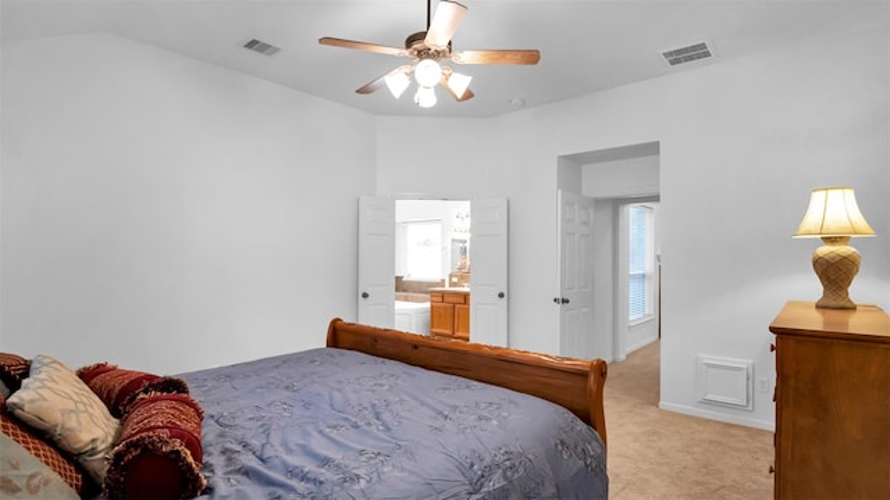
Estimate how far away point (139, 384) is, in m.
1.571
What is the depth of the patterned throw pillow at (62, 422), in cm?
118.0
